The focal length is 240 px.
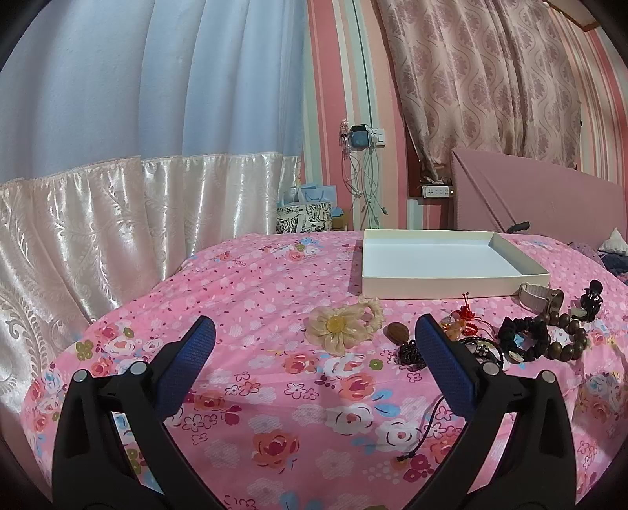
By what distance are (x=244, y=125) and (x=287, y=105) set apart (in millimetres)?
515

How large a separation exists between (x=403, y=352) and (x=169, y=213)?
46.3 centimetres

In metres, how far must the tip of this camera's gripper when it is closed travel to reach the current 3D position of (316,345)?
0.133

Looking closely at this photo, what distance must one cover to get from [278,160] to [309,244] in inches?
13.65

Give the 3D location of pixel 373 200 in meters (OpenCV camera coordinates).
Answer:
(0.305, -0.262, 1.211)

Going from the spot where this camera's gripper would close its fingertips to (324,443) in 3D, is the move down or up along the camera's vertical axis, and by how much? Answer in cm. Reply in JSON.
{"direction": "down", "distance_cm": 10.4}

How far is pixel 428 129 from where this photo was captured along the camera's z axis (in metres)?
1.022

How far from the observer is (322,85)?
1.059 meters

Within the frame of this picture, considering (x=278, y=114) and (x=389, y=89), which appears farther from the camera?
(x=389, y=89)

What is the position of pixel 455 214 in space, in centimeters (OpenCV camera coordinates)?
(68.7, -18.1, 103.4)

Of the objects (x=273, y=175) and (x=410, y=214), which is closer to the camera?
(x=273, y=175)

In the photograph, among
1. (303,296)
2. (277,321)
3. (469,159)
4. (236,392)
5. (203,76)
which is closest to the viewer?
(236,392)

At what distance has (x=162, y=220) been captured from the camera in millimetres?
409

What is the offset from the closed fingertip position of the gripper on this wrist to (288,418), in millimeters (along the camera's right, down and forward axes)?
(-20, 97, 28)

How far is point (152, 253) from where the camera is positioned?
1.244ft

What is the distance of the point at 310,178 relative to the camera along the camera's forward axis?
1244 millimetres

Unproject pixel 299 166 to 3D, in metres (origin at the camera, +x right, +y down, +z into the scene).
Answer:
(-0.076, -0.448, 1.230)

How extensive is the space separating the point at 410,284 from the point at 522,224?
1155mm

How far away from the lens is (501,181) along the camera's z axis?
94.3 centimetres

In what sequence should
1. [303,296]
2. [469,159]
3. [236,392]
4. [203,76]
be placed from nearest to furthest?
[236,392]
[303,296]
[203,76]
[469,159]

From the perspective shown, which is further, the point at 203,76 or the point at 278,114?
the point at 278,114

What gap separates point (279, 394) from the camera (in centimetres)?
18.3

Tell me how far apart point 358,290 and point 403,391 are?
0.190 m

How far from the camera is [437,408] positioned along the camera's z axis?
0.483 ft

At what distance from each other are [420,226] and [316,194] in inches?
22.63

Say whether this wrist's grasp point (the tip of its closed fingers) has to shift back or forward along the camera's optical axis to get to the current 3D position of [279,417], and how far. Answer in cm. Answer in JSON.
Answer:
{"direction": "forward", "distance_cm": 2.9}

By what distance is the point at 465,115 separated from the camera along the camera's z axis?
0.955 meters
